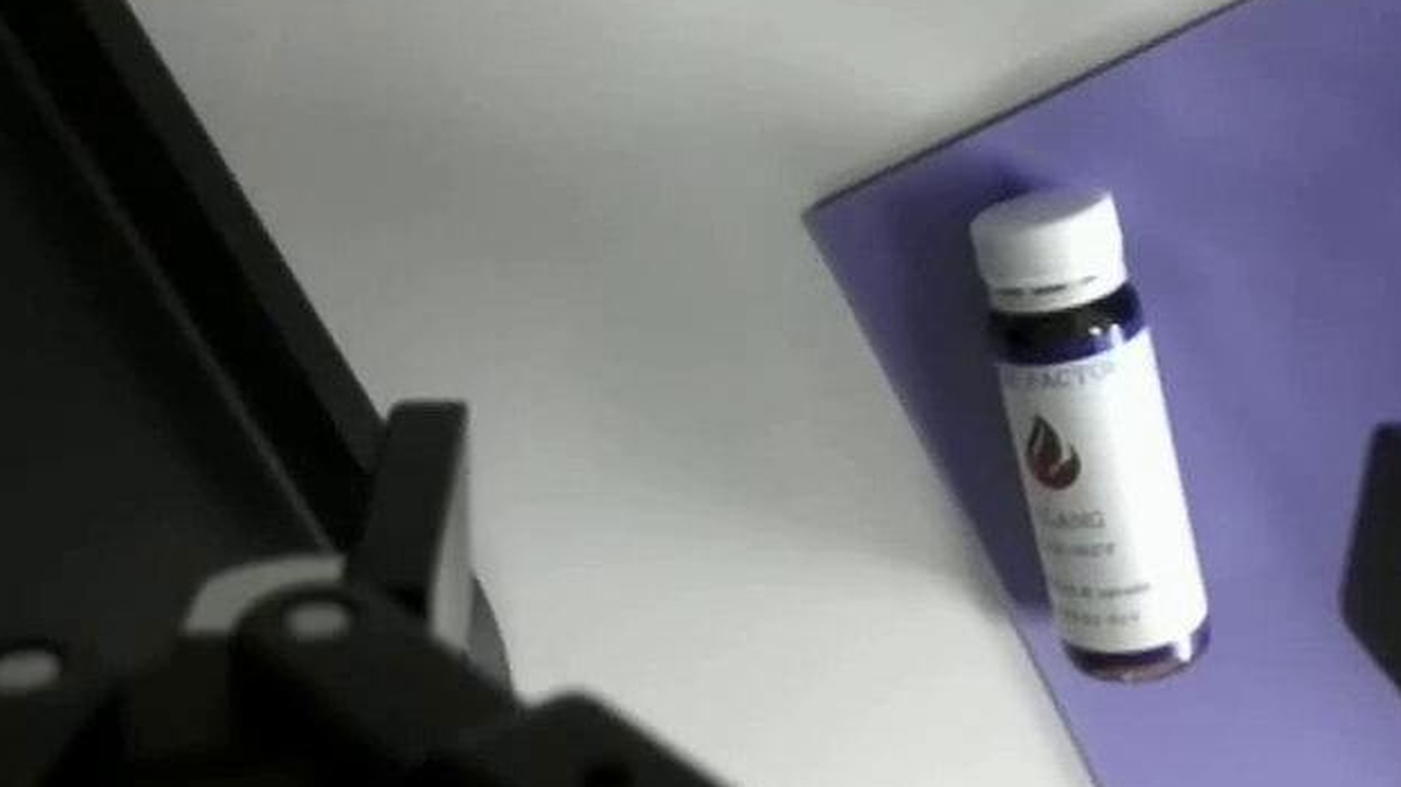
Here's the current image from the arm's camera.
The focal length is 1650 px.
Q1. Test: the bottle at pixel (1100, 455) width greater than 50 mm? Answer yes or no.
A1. no

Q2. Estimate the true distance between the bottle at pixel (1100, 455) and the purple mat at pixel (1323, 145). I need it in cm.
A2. approx. 6.0 cm

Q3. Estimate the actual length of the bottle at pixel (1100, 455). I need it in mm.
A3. approx. 79 mm

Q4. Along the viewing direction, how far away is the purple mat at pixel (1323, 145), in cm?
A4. approx. 25.4 cm

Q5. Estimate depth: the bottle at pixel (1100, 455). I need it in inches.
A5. approx. 9.7 in

